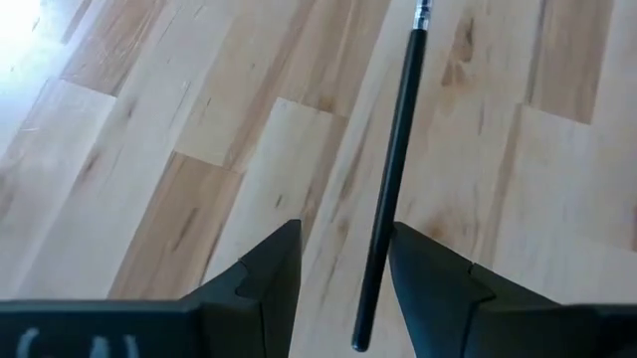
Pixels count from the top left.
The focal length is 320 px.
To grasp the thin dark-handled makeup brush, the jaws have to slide right.
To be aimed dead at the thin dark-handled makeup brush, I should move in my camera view up.
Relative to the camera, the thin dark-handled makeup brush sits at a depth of 10.5 cm.
